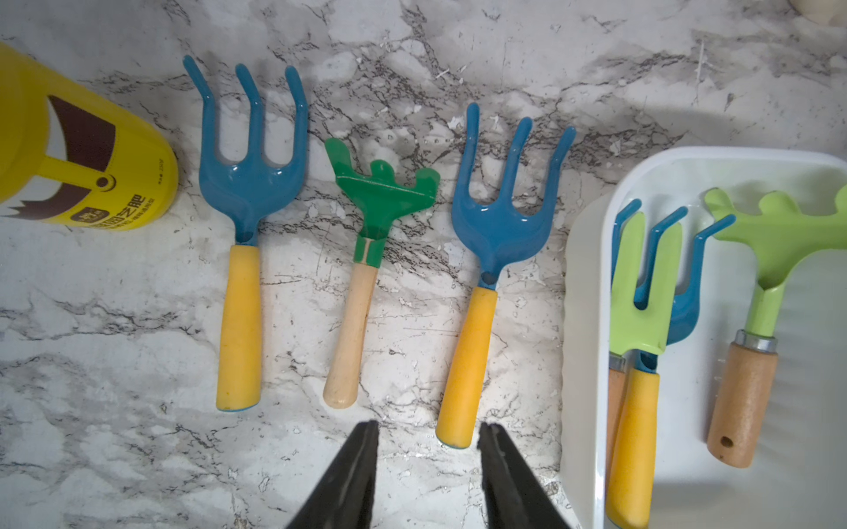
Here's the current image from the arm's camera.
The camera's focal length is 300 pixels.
### lateral/vertical alignment correction for the dark rake near <379, 196>
Report lengths in centimeters.
Correction is 3.2 centimetres left and 3.7 centimetres up.

### How far must the end effector travel sideways and vertically to aim directly at the yellow bottle near <91, 161> in centimeters?
16.9 centimetres left and 6.6 centimetres up to line up with the yellow bottle near <91, 161>.

### How much lateral travel brings the tool tip in line with the lime fork near <640, 329> in centimeters?
Just about 14.5 centimetres right.

### My fingers vs the blue fork near <499, 219>: how far apart, left to right in centimeters?
5.1 centimetres right, more or less.

### Which way, and how far, should the hand shift sideways to be centered on the yellow-handled fork near <634, 435> in centimeters?
Estimate: 13.7 centimetres right.

### tcp to the yellow-handled fork near <634, 435> along the approach axis, how far
Report lengths in centimeters.
6.6 centimetres from the fingertips.

